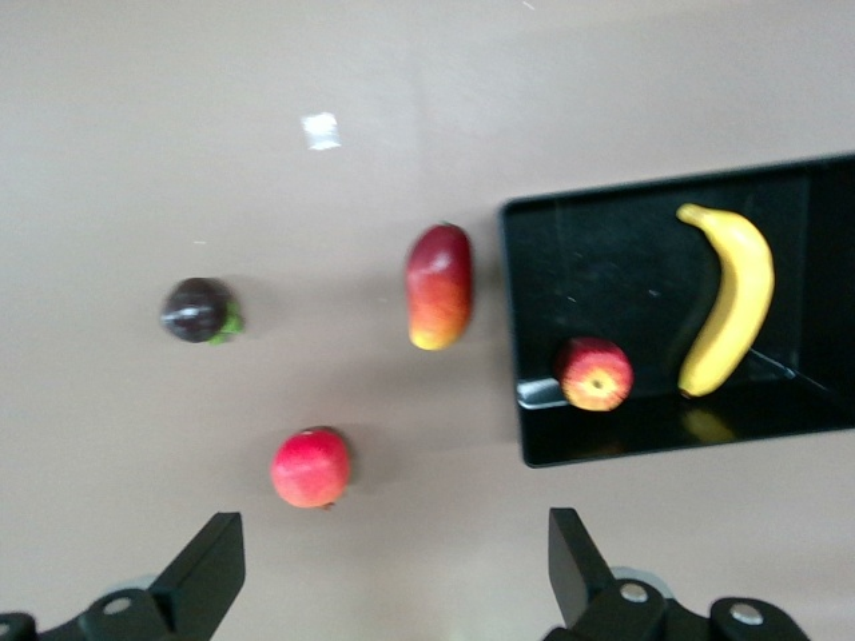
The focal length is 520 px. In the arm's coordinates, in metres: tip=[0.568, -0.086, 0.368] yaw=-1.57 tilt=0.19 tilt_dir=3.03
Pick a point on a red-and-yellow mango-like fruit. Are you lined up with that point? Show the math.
Red-and-yellow mango-like fruit: at (440, 286)
Where the gripper would land: (427, 299)
Offset right in the picture ≈ 0.011 m
Offset up in the picture ≈ 0.013 m
Picture right, in the arm's axes = (cos(yaw), sin(yaw)) = (cos(-1.57), sin(-1.57)) = (0.001, -1.000)
Picture up, in the arm's axes = (-sin(yaw), cos(yaw)) = (1.000, 0.001)
Move = offset right × picture right + offset up × picture up = 0.011 × (0.001, -1.000) + 0.013 × (1.000, 0.001) = (0.013, -0.011) m
Target = tip + move = (0.568, -0.086) + (0.013, -0.011) = (0.581, -0.097) m
Length of the move = √(0.013² + (-0.011)²) = 0.017 m
Lined up (within 0.02 m)? 0.017 < 0.02, so yes
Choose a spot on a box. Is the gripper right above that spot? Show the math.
Box: at (601, 267)
Where the gripper would land: (427, 299)
Offset right in the picture ≈ 0.173 m
Offset up in the picture ≈ 0.017 m
Picture right, in the arm's axes = (cos(yaw), sin(yaw)) = (cos(-1.57), sin(-1.57)) = (0.001, -1.000)
Picture up, in the arm's axes = (-sin(yaw), cos(yaw)) = (1.000, 0.001)
Move = offset right × picture right + offset up × picture up = 0.173 × (0.001, -1.000) + 0.017 × (1.000, 0.001) = (0.017, -0.173) m
Target = tip + move = (0.568, -0.086) + (0.017, -0.173) = (0.585, -0.259) m
Length of the move = √(0.017² + (-0.173)²) = 0.174 m
Lined up (within 0.02 m)? 0.174 ≥ 0.02, so no
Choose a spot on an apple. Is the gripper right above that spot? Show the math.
Apple: at (595, 374)
Where the gripper would land: (427, 299)
Offset right in the picture ≈ 0.156 m
Offset up in the picture ≈ -0.074 m
Picture right, in the arm's axes = (cos(yaw), sin(yaw)) = (cos(-1.57), sin(-1.57)) = (0.001, -1.000)
Picture up, in the arm's axes = (-sin(yaw), cos(yaw)) = (1.000, 0.001)
Move = offset right × picture right + offset up × picture up = 0.156 × (0.001, -1.000) + (-0.074) × (1.000, 0.001) = (-0.074, -0.156) m
Target = tip + move = (0.568, -0.086) + (-0.074, -0.156) = (0.494, -0.242) m
Length of the move = √((-0.074)² + (-0.156)²) = 0.173 m
Lined up (within 0.02 m)? 0.173 ≥ 0.02, so no
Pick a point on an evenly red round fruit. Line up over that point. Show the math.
Evenly red round fruit: at (309, 468)
Where the gripper would land: (427, 299)
Offset right in the picture ≈ -0.120 m
Offset up in the picture ≈ -0.169 m
Picture right, in the arm's axes = (cos(yaw), sin(yaw)) = (cos(-1.57), sin(-1.57)) = (0.001, -1.000)
Picture up, in the arm's axes = (-sin(yaw), cos(yaw)) = (1.000, 0.001)
Move = offset right × picture right + offset up × picture up = -0.120 × (0.001, -1.000) + (-0.169) × (1.000, 0.001) = (-0.169, 0.120) m
Target = tip + move = (0.568, -0.086) + (-0.169, 0.120) = (0.399, 0.034) m
Length of the move = √((-0.169)² + 0.120²) = 0.207 m
Lined up before moving (within 0.02 m)? 0.207 ≥ 0.02, so no
